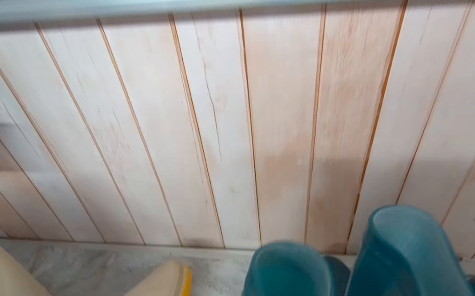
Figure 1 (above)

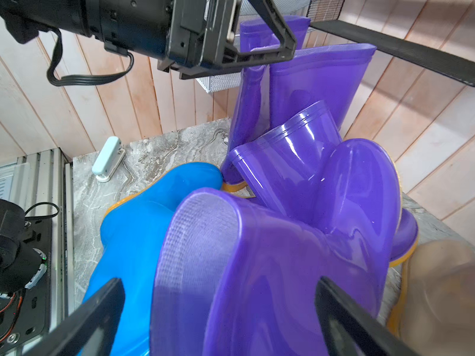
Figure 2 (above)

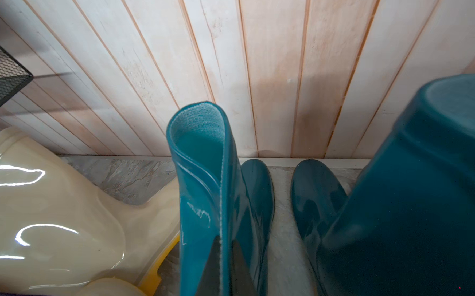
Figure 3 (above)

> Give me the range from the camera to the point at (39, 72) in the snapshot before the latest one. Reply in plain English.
The point at (39, 72) in the snapshot before the latest one appears at a camera distance of 0.387 m.
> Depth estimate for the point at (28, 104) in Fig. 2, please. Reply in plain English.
The point at (28, 104) in Fig. 2 lies at roughly 0.407 m from the camera.
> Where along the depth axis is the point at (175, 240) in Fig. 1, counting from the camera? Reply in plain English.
Relative to the camera, the point at (175, 240) in Fig. 1 sits at a depth of 0.536 m.
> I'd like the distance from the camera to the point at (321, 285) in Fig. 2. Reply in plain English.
The point at (321, 285) in Fig. 2 is at a depth of 0.097 m.
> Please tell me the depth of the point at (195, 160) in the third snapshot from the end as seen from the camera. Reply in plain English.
The camera sees the point at (195, 160) in the third snapshot from the end at a depth of 0.424 m.
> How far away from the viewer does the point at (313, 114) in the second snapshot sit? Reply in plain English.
The point at (313, 114) in the second snapshot lies at roughly 0.308 m from the camera.
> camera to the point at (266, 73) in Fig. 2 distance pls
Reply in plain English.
The estimated depth of the point at (266, 73) in Fig. 2 from the camera is 0.280 m.
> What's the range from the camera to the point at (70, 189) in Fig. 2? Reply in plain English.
The range from the camera to the point at (70, 189) in Fig. 2 is 0.420 m.
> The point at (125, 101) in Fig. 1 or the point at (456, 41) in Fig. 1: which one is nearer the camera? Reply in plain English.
Looking at the point at (125, 101) in Fig. 1 and the point at (456, 41) in Fig. 1, the camera sits closer to the point at (456, 41) in Fig. 1.
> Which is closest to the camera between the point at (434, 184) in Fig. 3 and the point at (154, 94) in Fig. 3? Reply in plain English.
Out of the point at (434, 184) in Fig. 3 and the point at (154, 94) in Fig. 3, closest to the camera is the point at (434, 184) in Fig. 3.
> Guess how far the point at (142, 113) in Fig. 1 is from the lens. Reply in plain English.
The distance from the camera to the point at (142, 113) in Fig. 1 is 0.396 m.
